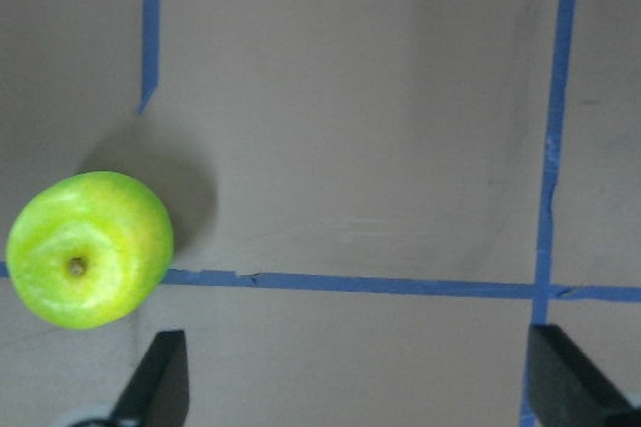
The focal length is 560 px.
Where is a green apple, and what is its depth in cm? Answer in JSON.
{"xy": [90, 240], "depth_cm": 26.8}
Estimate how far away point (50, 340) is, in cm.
33.7
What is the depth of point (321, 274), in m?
0.33
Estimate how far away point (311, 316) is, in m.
0.34
